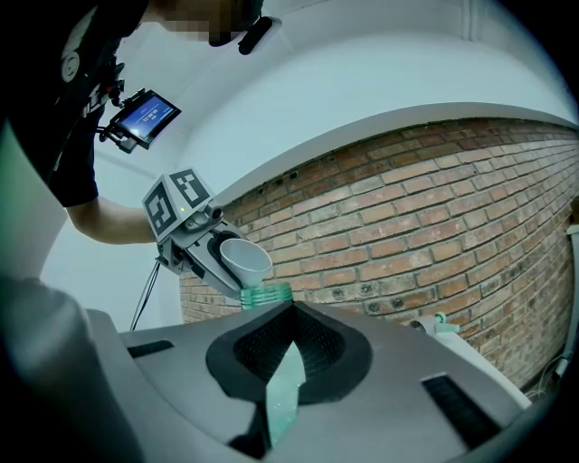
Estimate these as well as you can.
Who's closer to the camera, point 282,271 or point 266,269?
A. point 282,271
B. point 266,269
B. point 266,269
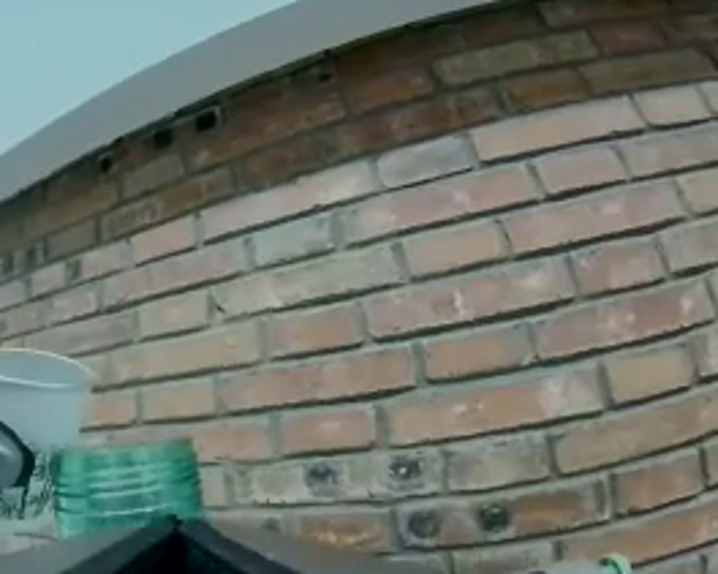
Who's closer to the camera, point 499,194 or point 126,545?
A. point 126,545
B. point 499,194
A. point 126,545
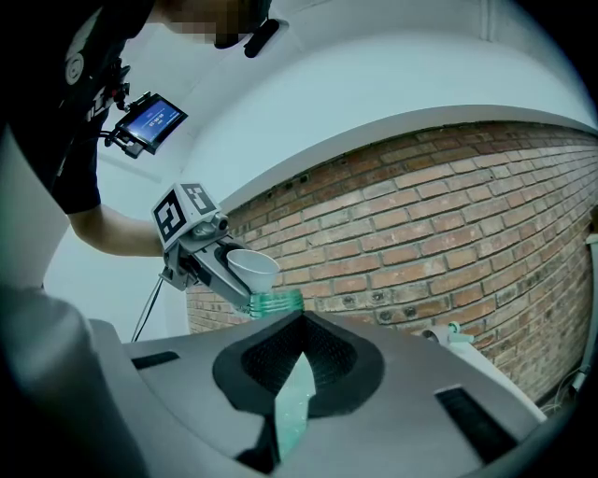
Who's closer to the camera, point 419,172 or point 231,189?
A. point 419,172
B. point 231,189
A. point 419,172
